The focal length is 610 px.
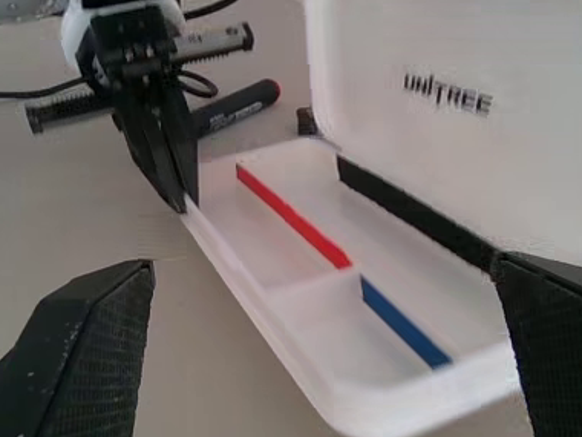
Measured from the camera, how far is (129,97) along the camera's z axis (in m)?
0.30

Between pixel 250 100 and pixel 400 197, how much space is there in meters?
0.18

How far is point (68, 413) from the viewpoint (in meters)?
0.06

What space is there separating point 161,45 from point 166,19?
16mm

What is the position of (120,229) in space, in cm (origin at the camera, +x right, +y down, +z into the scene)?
(-9.2, 0.6, 32.2)

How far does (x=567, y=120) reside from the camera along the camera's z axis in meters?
0.21

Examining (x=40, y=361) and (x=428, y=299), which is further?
(x=428, y=299)

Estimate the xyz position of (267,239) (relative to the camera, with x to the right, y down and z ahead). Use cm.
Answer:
(-1.3, 1.1, 31.2)

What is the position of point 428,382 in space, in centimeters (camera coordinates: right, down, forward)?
(4.2, 5.1, 18.7)

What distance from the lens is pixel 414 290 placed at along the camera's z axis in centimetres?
26.8

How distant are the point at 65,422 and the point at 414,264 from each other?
236 millimetres

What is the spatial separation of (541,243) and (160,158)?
0.18 metres

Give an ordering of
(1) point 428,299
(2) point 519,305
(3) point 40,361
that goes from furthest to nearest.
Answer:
(1) point 428,299 → (2) point 519,305 → (3) point 40,361

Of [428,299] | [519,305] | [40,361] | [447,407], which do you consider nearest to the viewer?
[40,361]

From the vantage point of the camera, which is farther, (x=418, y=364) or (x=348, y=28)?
(x=348, y=28)

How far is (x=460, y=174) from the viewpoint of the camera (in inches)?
10.57

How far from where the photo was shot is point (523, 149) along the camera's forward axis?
23.1 centimetres

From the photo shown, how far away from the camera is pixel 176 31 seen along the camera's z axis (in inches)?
11.94

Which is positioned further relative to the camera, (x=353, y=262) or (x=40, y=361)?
(x=353, y=262)

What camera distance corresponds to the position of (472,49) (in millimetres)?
241

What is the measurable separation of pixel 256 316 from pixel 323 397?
53mm

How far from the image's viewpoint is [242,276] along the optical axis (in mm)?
249

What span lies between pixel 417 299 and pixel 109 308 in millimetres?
202
